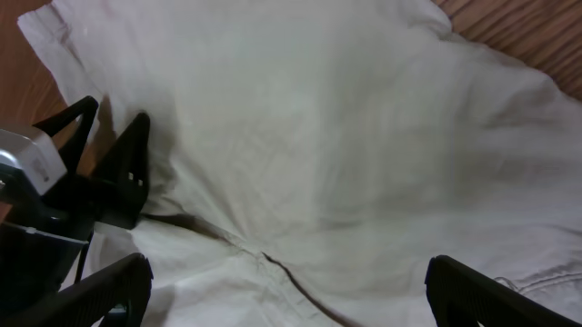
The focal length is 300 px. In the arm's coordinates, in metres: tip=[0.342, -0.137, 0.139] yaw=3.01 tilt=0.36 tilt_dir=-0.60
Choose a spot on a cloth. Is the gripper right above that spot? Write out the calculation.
Cloth: pixel (346, 136)
Spot straight below the gripper: (349, 158)
Gap right in the image ~ -0.004 m
Gap up in the image ~ 0.017 m
Image right, in the arm's axes = (cos(yaw), sin(yaw)) = (cos(3.01), sin(3.01)) = (-0.991, 0.131)
Image up, in the arm's axes = (-sin(yaw), cos(yaw)) = (-0.131, -0.991)
Move = gap right * image right + gap up * image up = -0.004 * (-0.991, 0.131) + 0.017 * (-0.131, -0.991) = (0.002, -0.017) m
Target = tip + move = (0.342, -0.137) + (0.002, -0.017) = (0.344, -0.154) m
Distance to move = sqrt(0.002**2 + (-0.017)**2) = 0.017 m
Lined up (within 0.02 m)? 0.017 < 0.02, so yes
